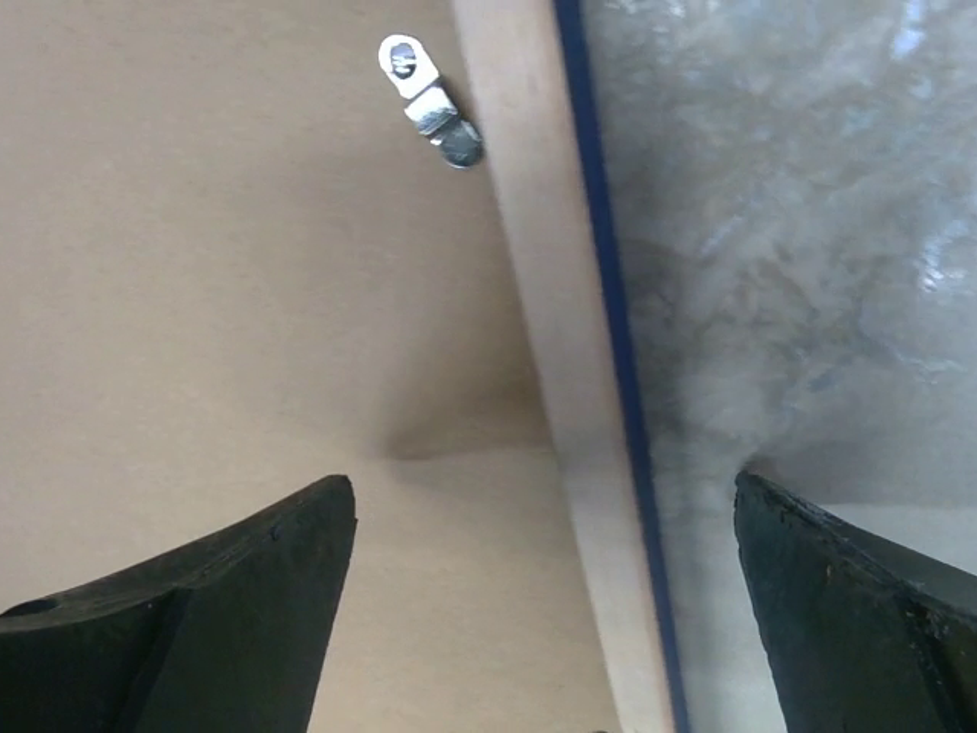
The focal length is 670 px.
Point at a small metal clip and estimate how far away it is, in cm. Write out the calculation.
Pixel: (408, 64)
Opposite edges: (388, 39), (469, 166)
Size in the image = √((469 - 388)² + (166 - 39)²) = 151 px
Real size ≈ 2.6 cm
Depth = focal length × real size / size in the image = 670 × 2.6 / 151 = 11.5 cm
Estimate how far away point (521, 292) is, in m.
0.12
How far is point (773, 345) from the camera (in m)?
0.13
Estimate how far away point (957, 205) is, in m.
0.11
